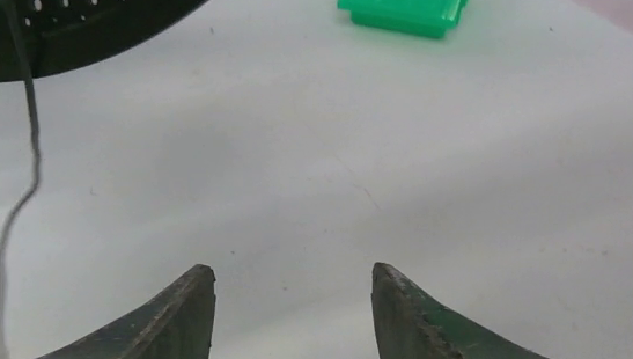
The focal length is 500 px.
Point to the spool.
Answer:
[134,8]

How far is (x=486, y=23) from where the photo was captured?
1.881ft

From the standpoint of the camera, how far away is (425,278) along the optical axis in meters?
0.303

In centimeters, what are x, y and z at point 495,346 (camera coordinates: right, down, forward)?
(3.1, 2.9, 8.5)

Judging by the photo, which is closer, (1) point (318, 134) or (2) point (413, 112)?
(1) point (318, 134)

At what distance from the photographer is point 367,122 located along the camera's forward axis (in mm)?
422

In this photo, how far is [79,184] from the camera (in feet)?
1.151

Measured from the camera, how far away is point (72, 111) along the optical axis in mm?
418

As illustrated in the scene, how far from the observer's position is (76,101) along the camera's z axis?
428 millimetres

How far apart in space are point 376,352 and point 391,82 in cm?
27.9

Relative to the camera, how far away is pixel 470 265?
31.2 cm

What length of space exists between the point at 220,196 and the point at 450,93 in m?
0.238

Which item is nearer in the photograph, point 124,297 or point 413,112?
point 124,297

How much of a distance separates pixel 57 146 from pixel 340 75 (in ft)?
0.832

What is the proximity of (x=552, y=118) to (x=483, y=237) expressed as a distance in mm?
170

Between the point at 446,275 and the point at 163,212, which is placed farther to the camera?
the point at 163,212

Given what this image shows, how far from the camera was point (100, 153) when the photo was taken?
0.378 meters

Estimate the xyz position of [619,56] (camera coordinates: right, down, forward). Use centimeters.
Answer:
(30.9, -12.5, 53.0)
